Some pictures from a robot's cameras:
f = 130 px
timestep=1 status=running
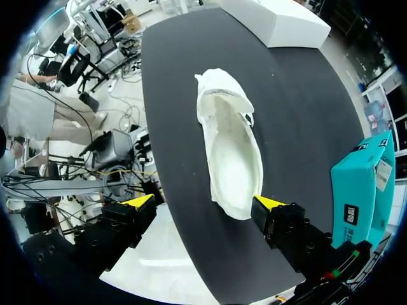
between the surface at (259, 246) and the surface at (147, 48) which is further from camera surface at (147, 48)
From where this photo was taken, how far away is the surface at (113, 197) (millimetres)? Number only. 751
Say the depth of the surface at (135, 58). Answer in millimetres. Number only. 1278
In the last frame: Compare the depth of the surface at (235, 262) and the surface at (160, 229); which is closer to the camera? surface at (235, 262)
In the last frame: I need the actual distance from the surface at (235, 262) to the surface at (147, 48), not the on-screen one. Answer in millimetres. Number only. 724
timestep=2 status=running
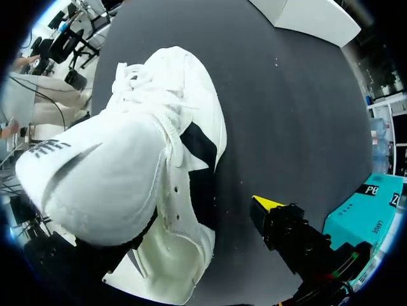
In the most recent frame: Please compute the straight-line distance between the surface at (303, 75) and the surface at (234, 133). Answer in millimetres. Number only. 177
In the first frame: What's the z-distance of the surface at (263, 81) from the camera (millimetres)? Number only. 287
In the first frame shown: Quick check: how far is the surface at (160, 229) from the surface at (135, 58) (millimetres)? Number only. 1972
